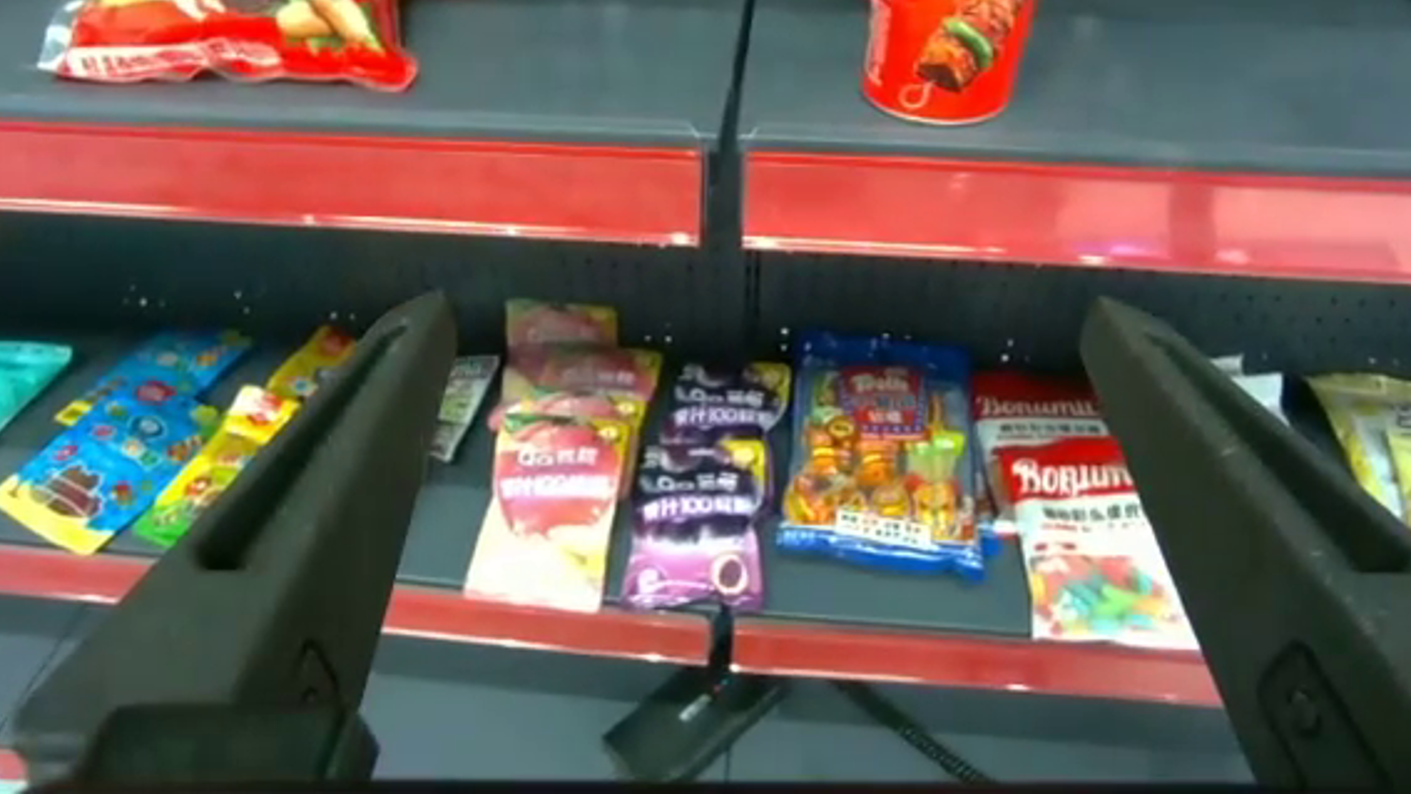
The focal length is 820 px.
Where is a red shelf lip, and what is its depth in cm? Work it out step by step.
Pixel: (556, 192)
Edge pixels: (308, 225), (311, 136)
Size in the image = sqrt((311 - 308)^2 + (225 - 136)^2) = 89 px
Real size: about 3.9 cm
Depth = focal length * real size / size in the image = 820 * 3.9 / 89 = 35.9 cm
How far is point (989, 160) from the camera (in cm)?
32.6
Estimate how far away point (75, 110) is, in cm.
36.7
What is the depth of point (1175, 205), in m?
0.324
